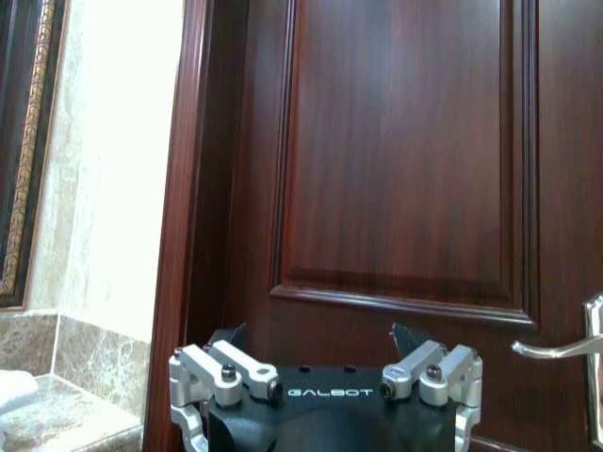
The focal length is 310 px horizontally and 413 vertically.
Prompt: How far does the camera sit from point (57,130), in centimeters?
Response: 75.8 cm

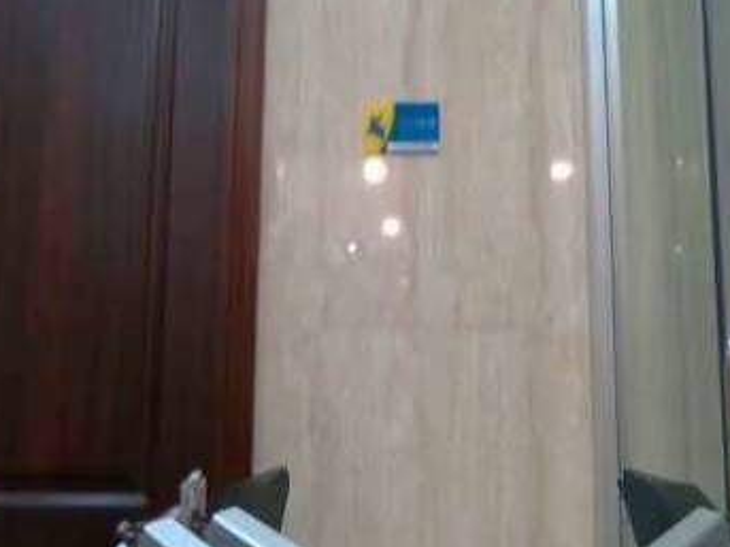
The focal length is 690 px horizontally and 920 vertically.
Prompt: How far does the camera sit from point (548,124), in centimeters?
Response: 101.2 cm

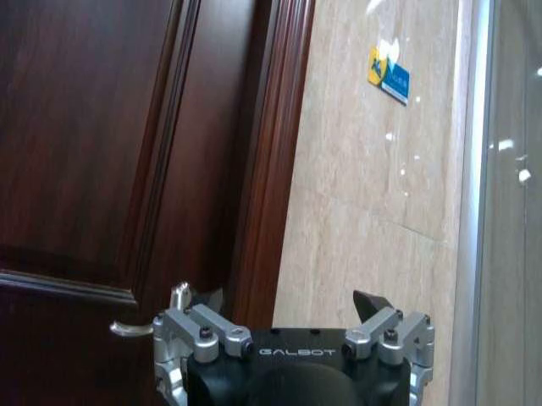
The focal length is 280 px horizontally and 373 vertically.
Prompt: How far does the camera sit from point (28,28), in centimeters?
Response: 41.5 cm

